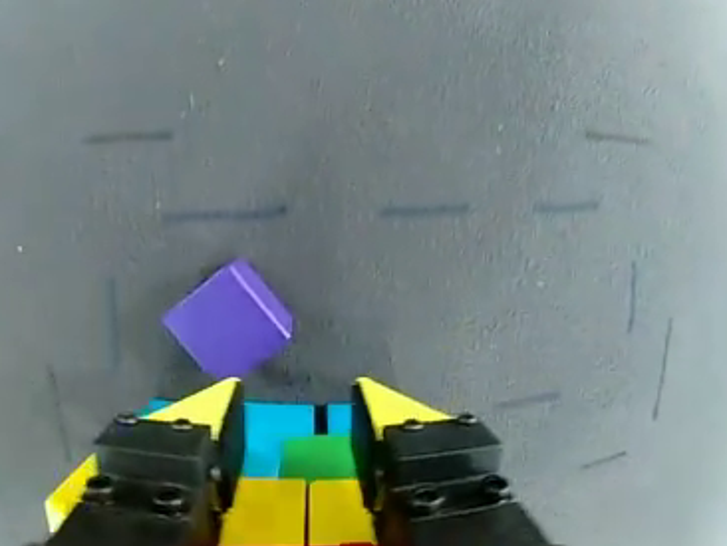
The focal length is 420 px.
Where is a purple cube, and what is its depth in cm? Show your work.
Location: (227, 320)
Edges: (199, 284), (263, 363)
Size in pixels = √((263 - 199)² + (363 - 284)²) = 102 px
Actual size ≈ 3.1 cm
Distance from the camera = focal length · actual size / size in pixels = 420 · 3.1 / 102 = 12.8 cm
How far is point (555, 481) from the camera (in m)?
0.15
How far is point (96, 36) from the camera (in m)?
0.16
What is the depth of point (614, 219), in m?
0.15
